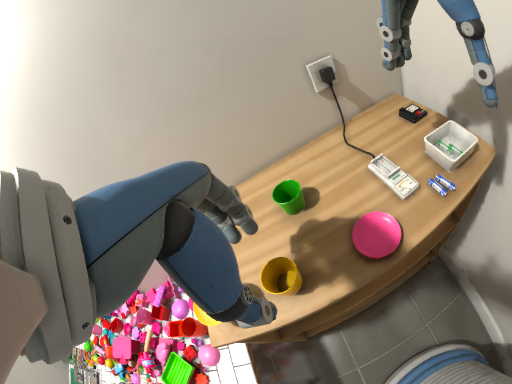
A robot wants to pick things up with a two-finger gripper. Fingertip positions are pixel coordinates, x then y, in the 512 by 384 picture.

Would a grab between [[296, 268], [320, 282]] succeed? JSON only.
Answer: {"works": false, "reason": "blocked"}

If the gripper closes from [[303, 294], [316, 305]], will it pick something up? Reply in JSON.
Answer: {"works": false, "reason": "misses"}

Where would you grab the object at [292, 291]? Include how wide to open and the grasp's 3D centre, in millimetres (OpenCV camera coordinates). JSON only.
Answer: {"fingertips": [[289, 284], [301, 295]], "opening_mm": 30, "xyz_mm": [66, 163, 299]}

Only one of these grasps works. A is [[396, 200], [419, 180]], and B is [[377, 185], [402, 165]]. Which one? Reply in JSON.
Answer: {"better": "B", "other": "off_balance"}

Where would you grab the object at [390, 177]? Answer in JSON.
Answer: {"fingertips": [[381, 185], [403, 168]]}

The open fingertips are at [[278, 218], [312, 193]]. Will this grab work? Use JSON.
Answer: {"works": true}

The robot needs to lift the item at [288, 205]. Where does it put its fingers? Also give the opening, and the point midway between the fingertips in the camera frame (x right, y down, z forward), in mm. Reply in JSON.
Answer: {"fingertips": [[278, 216], [312, 197]], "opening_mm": 82, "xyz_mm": [84, 32, 412]}

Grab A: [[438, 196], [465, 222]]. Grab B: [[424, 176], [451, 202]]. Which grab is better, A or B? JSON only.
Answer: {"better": "B", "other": "slips"}

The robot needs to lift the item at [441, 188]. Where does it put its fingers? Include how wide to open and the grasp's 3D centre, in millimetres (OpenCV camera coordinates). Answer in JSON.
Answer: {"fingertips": [[423, 177], [450, 202]], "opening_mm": 82, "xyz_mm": [365, -5, 282]}

